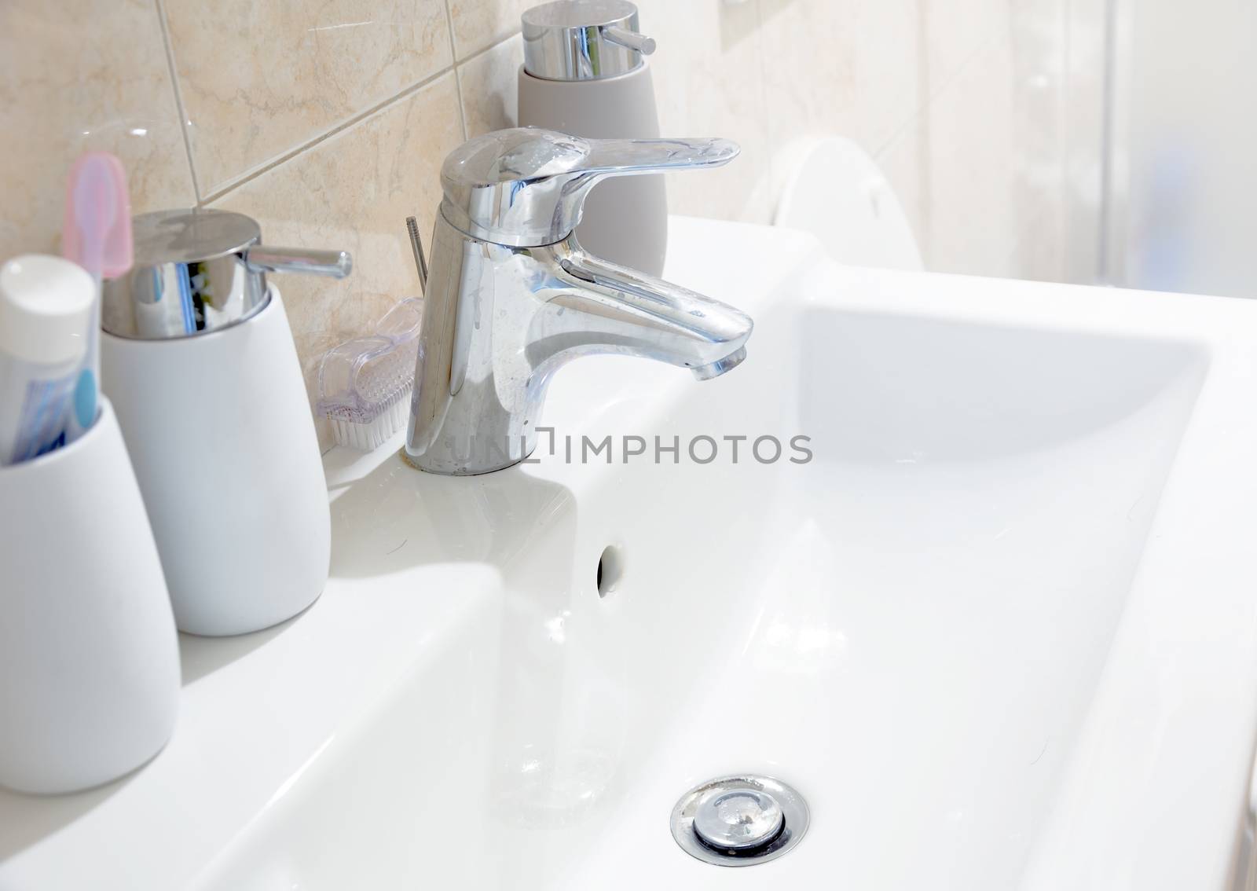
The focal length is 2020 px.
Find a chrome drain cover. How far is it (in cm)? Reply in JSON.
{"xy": [739, 819], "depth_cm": 90.5}
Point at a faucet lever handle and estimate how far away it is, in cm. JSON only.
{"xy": [550, 177], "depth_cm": 84.4}
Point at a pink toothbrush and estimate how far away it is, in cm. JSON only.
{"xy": [97, 258], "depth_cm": 67.2}
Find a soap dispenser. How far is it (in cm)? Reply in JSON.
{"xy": [218, 417], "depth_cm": 74.6}
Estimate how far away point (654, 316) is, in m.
0.86
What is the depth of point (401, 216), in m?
0.96
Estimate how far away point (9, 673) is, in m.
0.69
